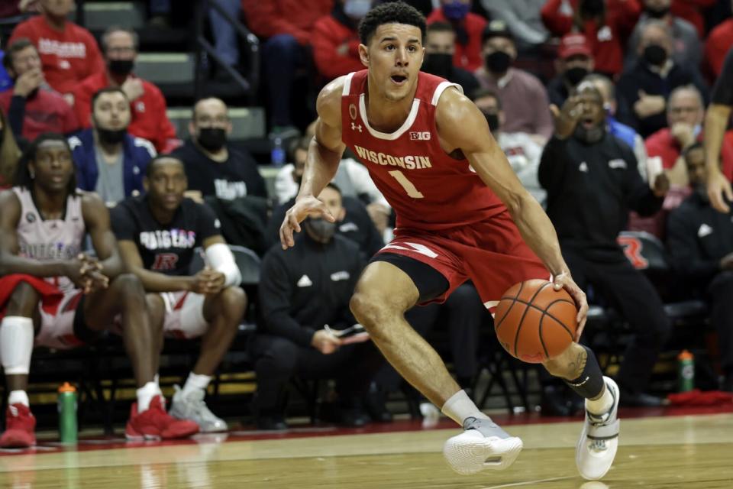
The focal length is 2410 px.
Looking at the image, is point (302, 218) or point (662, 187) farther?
point (662, 187)

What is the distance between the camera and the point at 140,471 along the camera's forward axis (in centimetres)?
967

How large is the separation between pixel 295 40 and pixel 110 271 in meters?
6.66

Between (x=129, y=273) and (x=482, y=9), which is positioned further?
(x=482, y=9)

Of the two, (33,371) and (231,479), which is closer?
(231,479)

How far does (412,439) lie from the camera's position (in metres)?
12.5

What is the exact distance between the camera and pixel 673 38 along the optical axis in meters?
22.8

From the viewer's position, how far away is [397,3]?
29.3ft

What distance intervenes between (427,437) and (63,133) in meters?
4.91

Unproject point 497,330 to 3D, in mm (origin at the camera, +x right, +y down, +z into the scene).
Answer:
(482, 316, 8875)

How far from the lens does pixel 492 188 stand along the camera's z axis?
867 cm

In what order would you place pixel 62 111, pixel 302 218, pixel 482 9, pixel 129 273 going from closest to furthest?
pixel 302 218
pixel 129 273
pixel 62 111
pixel 482 9

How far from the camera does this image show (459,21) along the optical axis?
2097 cm

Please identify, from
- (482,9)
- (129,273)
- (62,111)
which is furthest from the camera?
(482,9)

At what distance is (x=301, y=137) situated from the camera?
56.2ft

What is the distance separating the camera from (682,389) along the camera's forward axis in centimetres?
1658

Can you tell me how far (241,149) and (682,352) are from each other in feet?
11.4

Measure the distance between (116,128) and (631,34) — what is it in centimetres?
837

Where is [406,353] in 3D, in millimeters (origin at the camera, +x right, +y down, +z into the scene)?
(142, 385, 8523)

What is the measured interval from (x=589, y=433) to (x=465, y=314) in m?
6.06

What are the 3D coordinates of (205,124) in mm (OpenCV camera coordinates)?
(-1114, -824, 16625)

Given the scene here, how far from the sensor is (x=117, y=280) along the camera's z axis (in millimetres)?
13883

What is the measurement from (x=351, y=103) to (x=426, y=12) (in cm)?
1266
